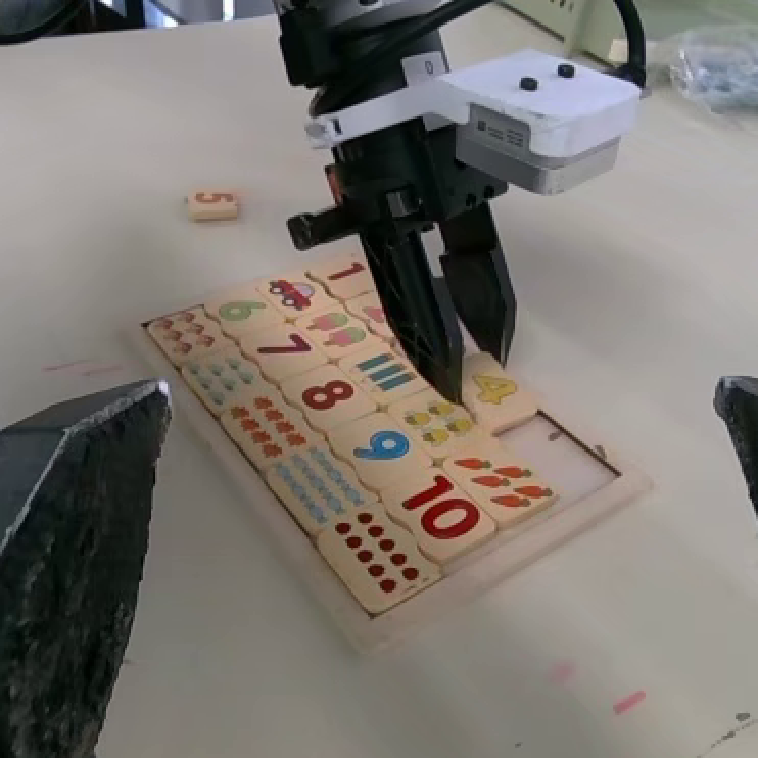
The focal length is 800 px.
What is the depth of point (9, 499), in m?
0.066
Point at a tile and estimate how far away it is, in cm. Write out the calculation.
Location: (370, 552)
Endpoints: (344, 584), (407, 532)
Size in the image = sqrt((407 - 344)^2 + (584 - 532)^2) = 82 px
Physical size: about 2.8 cm
Depth = focal length * physical size / size in the image = 800 * 2.8 / 82 = 27.3 cm
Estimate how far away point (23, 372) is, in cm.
33.4
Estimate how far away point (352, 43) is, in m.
0.278
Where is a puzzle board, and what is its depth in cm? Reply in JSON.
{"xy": [405, 501], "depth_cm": 27.7}
